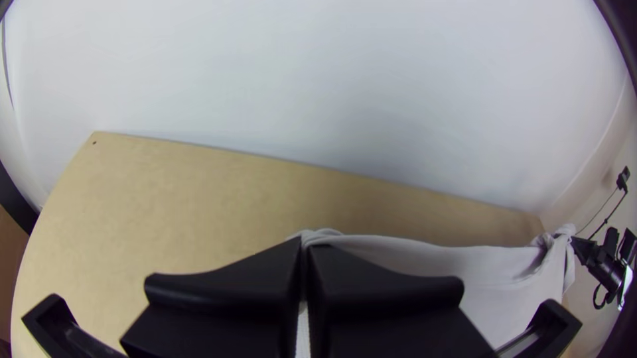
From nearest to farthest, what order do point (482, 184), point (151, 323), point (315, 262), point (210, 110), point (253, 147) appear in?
point (151, 323)
point (315, 262)
point (210, 110)
point (253, 147)
point (482, 184)

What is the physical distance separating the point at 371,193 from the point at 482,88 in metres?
0.23

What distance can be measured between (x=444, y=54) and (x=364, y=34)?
0.346ft

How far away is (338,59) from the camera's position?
0.22 meters

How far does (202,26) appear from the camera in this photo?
179 millimetres

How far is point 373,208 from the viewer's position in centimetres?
28.9

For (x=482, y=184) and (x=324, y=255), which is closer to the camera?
(x=324, y=255)

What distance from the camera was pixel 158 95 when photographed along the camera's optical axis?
0.23 meters

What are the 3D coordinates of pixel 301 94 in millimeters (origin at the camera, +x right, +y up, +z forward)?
(-3, 101, 252)

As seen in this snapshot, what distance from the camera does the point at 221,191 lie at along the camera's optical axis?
0.25 meters

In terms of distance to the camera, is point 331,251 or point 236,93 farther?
point 236,93

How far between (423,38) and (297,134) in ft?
0.66

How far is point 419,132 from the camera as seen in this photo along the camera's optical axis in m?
0.29

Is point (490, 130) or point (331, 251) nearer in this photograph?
point (331, 251)

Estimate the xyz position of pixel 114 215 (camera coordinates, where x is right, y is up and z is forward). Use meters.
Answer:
(-0.207, -0.036, 0.185)

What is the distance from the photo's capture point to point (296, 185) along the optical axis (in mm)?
282

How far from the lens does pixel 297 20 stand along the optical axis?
186mm

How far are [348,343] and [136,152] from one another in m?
0.32

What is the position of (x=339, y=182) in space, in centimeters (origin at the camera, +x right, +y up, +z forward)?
(4.7, -0.1, 30.5)

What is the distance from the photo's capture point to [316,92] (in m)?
0.25

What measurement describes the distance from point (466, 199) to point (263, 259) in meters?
0.45

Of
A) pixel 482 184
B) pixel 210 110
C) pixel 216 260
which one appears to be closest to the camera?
pixel 216 260

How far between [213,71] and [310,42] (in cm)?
11.0
